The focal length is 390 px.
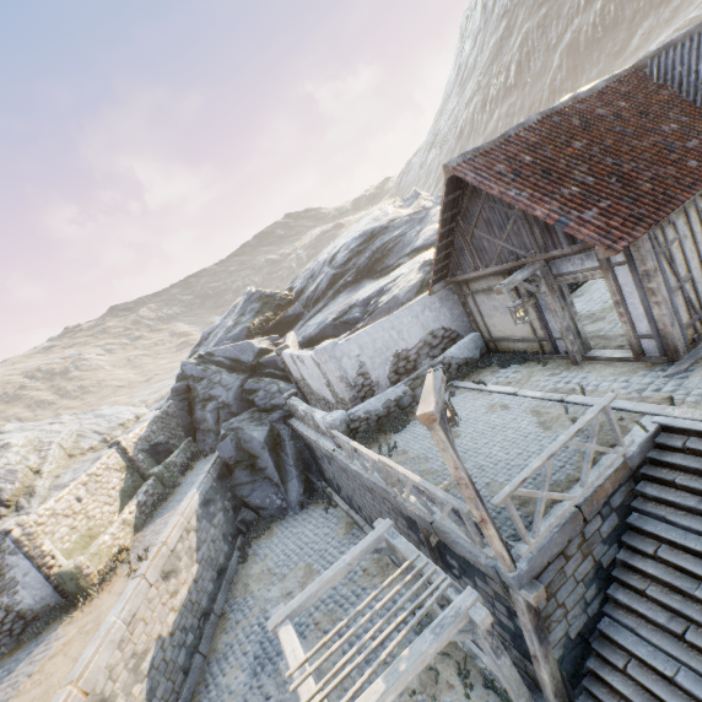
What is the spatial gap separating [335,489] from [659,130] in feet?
49.5

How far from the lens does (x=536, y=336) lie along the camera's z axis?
1132 cm

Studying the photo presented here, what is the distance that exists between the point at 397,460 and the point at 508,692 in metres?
5.06

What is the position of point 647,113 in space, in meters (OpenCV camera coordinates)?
(7.66, -6.13, 10.38)

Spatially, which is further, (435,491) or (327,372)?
(327,372)

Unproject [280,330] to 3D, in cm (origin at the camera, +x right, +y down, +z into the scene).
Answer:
(-483, -135, 2679)

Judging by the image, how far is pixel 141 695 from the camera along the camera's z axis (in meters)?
9.87

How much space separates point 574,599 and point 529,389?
5.00m

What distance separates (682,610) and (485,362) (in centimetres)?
792

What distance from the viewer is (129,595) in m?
11.0

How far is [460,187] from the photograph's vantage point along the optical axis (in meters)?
10.3

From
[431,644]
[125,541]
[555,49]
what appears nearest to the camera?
[431,644]

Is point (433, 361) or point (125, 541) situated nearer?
point (433, 361)

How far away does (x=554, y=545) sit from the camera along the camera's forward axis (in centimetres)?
615

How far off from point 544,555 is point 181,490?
51.8 feet

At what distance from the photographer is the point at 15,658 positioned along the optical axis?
11.2 m

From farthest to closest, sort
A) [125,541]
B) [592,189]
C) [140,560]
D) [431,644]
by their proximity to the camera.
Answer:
[125,541] > [140,560] > [592,189] > [431,644]

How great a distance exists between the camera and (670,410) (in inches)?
285

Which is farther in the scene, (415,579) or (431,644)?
(415,579)

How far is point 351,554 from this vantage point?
27.5ft

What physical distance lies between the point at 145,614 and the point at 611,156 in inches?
673

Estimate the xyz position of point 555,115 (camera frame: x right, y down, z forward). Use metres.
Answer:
(5.39, -6.19, 10.57)

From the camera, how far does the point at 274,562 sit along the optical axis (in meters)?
14.8
